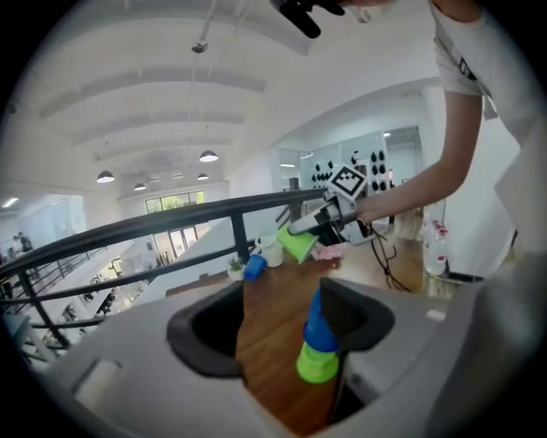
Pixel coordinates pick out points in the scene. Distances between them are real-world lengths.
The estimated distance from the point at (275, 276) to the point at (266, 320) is 18 centimetres.
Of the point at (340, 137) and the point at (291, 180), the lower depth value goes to the point at (291, 180).
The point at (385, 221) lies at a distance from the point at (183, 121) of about 611 centimetres.
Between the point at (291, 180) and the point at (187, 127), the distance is 353 centimetres.
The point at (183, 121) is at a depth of 260 centimetres.
